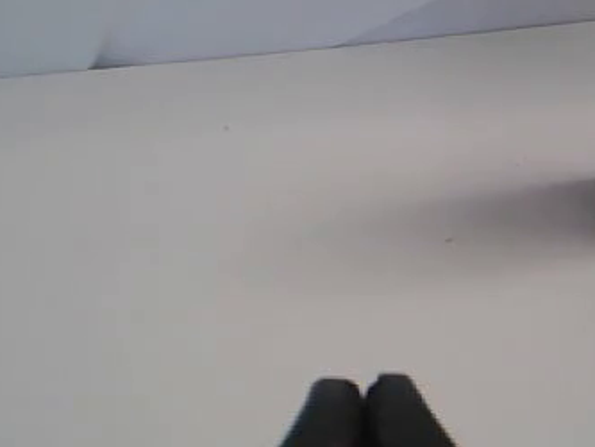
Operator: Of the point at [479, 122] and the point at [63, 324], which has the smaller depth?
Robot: The point at [63, 324]
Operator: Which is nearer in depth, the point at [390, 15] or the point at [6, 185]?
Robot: The point at [6, 185]
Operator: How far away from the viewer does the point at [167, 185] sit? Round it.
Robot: 53 centimetres
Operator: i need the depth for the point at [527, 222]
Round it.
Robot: 45 centimetres
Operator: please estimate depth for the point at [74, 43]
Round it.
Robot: 66 centimetres
